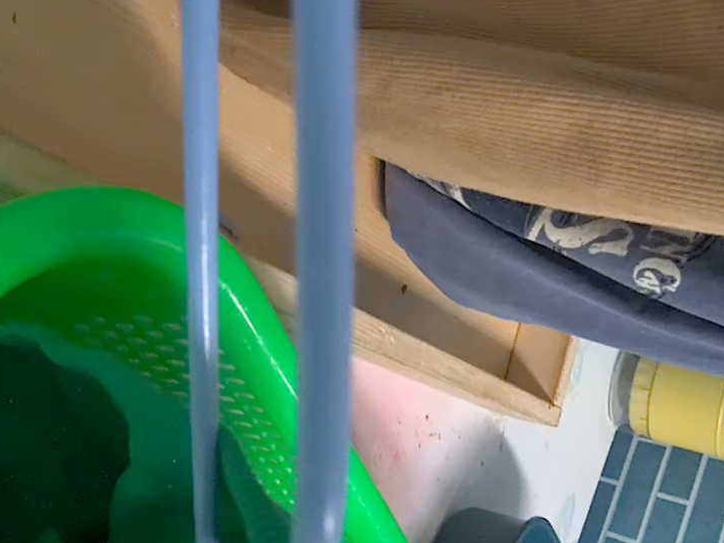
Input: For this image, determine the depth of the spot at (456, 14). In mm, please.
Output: Somewhere near 233 mm.
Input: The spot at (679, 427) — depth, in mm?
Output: That's 750 mm.
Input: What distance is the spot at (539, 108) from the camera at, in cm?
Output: 19.1 cm from the camera.
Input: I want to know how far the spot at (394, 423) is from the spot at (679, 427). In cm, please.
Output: 44.3 cm or so.
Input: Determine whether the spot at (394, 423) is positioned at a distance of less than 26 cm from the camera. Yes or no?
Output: no
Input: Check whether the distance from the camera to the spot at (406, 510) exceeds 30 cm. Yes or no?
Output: yes
